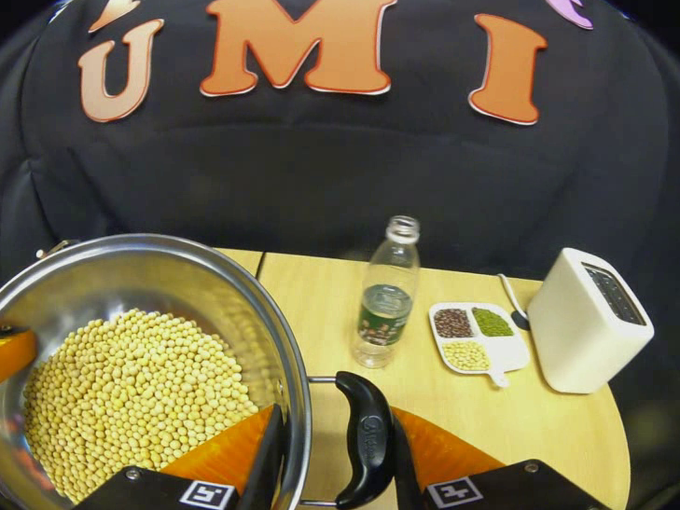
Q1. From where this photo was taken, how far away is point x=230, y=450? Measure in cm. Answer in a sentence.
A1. Relative to the camera, point x=230, y=450 sits at a depth of 8.2 cm.

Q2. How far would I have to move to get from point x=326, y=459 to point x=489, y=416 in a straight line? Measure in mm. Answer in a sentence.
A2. Taking depth into account, point x=326, y=459 and point x=489, y=416 are 199 mm apart.

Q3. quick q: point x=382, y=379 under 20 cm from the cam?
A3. No

